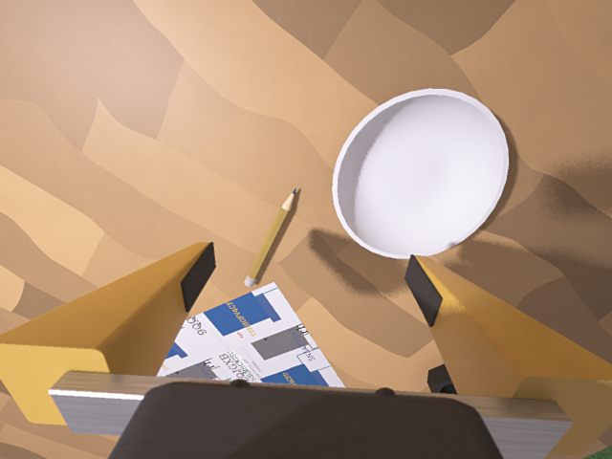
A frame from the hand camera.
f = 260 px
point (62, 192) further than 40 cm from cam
No
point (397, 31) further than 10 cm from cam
Yes
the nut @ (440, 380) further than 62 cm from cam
No
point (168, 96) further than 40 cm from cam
No
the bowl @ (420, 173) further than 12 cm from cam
Yes
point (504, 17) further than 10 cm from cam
Yes
